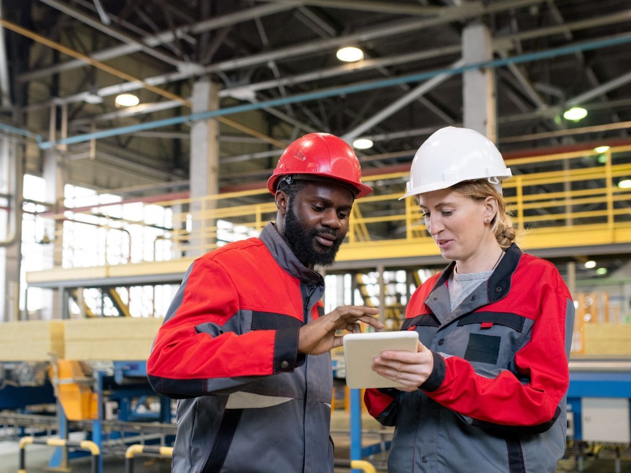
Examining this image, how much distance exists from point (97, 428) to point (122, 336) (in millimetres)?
1238

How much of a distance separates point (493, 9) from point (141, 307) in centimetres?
1327

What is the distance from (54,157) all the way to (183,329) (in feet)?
73.9

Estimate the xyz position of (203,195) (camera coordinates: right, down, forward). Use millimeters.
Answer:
(-2664, -968, 16746)

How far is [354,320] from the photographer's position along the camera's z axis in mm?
2057

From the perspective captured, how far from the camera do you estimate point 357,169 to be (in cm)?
267

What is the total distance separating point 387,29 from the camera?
15.6m

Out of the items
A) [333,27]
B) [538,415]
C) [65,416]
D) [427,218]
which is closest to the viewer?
[538,415]

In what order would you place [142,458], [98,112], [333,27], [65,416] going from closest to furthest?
[65,416] < [142,458] < [333,27] < [98,112]

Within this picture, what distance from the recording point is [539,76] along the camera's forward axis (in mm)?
20902

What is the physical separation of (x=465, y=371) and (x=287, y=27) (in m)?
17.8

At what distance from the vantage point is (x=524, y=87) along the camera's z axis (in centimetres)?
1791

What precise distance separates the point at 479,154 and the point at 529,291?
528mm

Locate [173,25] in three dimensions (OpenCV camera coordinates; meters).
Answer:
(-3.23, -4.81, 16.03)

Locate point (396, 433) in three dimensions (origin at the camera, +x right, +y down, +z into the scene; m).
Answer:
(0.28, 0.69, 2.49)

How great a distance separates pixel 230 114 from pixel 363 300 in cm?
1155

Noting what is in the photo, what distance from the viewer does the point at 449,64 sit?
19.6m

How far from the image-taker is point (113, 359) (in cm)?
891

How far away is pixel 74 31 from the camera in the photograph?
19.5m

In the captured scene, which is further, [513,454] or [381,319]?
[381,319]

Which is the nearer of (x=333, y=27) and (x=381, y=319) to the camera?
(x=381, y=319)

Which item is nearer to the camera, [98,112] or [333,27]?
[333,27]

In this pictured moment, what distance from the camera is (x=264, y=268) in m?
2.47
